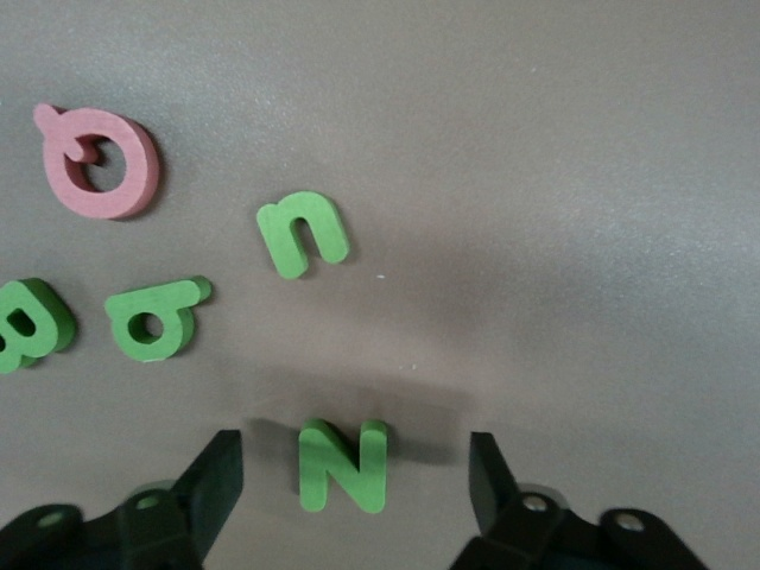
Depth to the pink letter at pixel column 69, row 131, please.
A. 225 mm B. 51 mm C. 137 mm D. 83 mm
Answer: C.
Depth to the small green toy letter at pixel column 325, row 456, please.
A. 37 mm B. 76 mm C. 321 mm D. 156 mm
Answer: D.
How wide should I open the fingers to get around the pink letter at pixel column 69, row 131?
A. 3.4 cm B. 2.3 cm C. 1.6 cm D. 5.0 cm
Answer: A.
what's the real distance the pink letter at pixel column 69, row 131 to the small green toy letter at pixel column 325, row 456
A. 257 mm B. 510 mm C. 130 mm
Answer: C.
